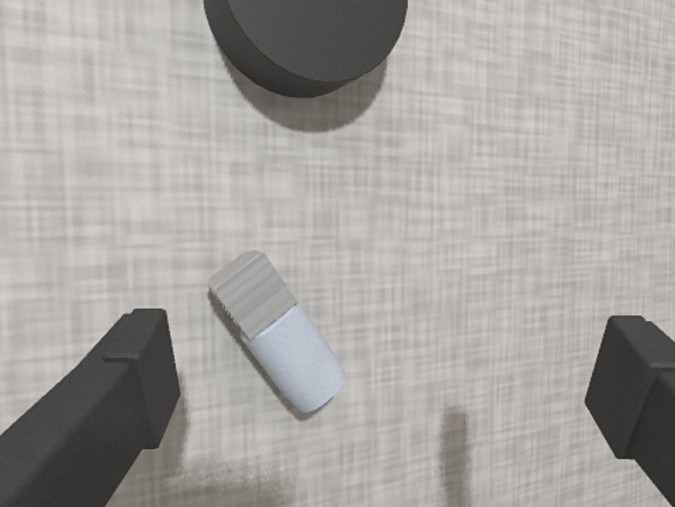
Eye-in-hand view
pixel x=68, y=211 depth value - 5.1 in.
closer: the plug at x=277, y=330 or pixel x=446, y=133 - The plug at x=277, y=330.
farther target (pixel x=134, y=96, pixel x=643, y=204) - Pixel x=643, y=204.
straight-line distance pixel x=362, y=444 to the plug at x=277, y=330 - 2.3 in.
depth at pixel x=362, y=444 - 6.7 in.
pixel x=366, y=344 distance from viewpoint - 6.7 in.
